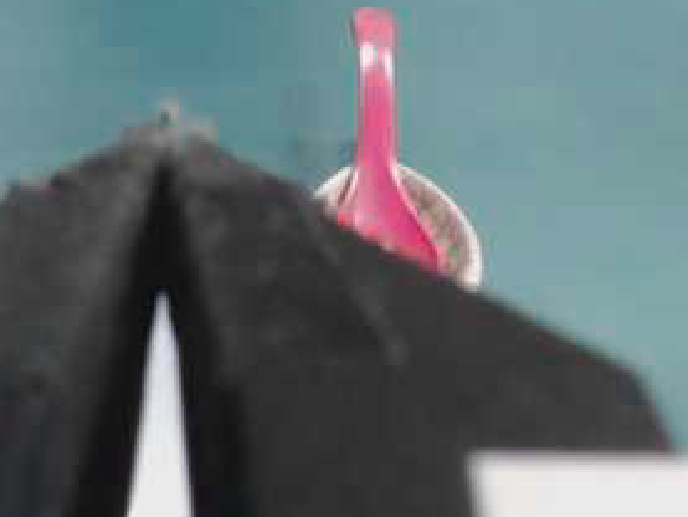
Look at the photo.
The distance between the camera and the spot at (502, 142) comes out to 653 mm.
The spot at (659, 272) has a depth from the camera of 601 mm.
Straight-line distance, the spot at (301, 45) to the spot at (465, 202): 123 mm.
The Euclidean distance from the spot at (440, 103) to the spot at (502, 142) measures 35 mm.
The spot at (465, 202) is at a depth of 618 mm.
